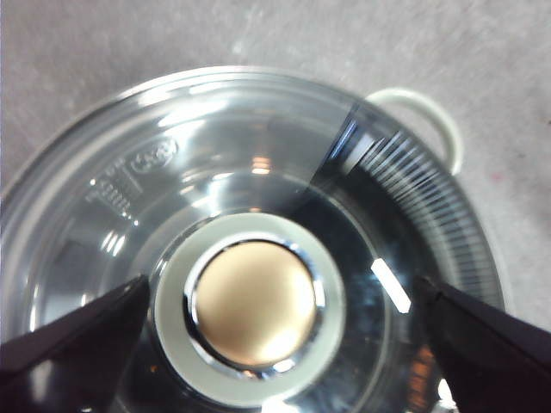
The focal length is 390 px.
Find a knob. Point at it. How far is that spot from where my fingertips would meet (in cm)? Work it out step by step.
Where the fingertips would meet: pixel (281, 286), depth ~ 13.3 cm
Knob: pixel (250, 305), depth ~ 12.9 cm
Forward = object depth - fingertip depth = 12.9 - 13.3 = -0.4 cm
Right of the fingertips ~ -1.0 cm
Down from the fingertips ~ 0.6 cm
Total distance = sqrt(forward**2 + right**2 + down**2) = sqrt((-0.4)**2 + (-1.0)**2 + 0.6**2) = 1.2 cm
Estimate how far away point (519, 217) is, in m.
0.362
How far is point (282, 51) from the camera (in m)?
0.378
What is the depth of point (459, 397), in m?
0.107
